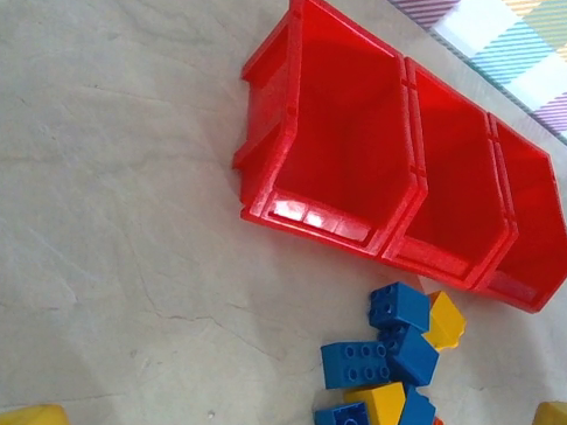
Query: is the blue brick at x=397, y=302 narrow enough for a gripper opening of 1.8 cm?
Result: No.
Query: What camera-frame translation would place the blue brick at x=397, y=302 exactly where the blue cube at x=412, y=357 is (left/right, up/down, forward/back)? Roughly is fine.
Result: Right by 1 cm, down by 4 cm, back by 1 cm.
